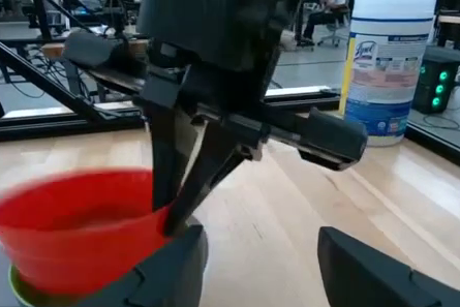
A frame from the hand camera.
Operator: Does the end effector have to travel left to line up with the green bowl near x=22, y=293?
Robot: yes
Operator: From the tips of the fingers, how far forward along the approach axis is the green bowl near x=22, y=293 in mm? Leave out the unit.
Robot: 63
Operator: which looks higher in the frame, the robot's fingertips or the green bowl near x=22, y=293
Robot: the robot's fingertips
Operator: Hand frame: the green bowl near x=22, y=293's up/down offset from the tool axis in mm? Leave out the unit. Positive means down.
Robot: 71
